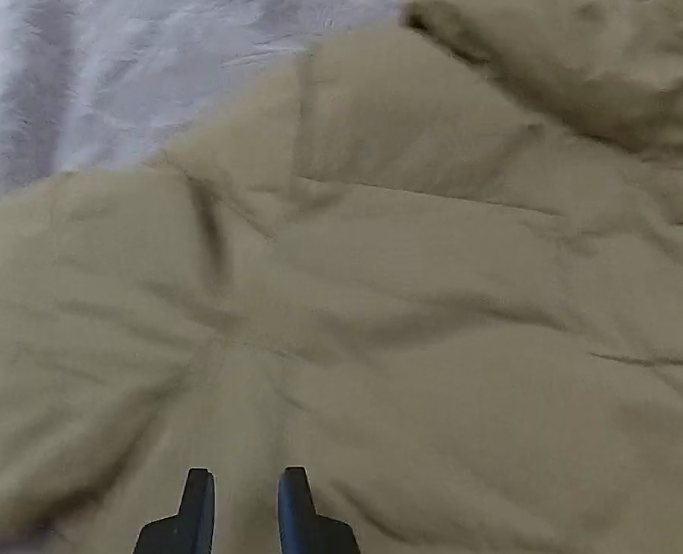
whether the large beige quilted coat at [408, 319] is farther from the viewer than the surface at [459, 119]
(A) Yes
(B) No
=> B
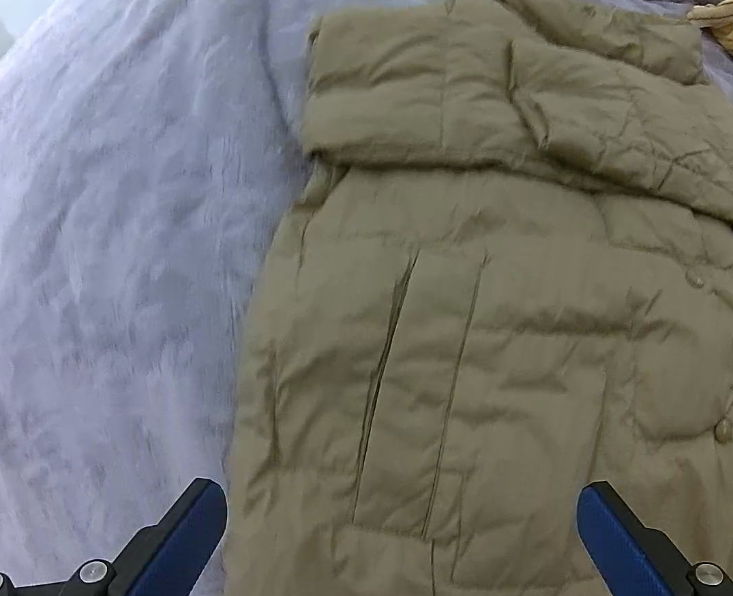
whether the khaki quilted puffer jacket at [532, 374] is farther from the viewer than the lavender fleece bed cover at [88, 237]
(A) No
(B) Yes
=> A
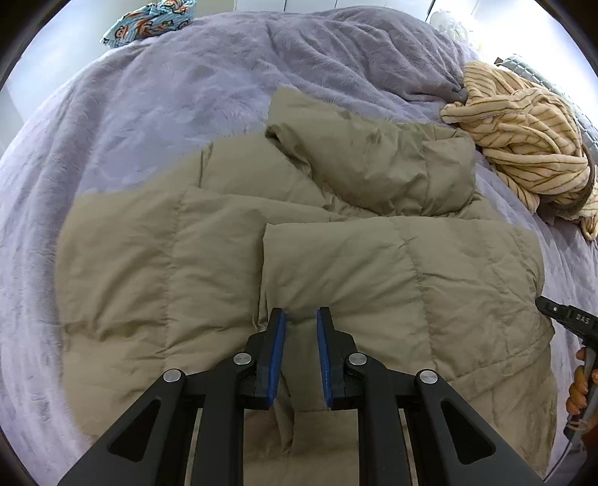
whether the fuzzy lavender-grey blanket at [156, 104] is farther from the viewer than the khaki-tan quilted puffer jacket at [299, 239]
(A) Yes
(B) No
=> A
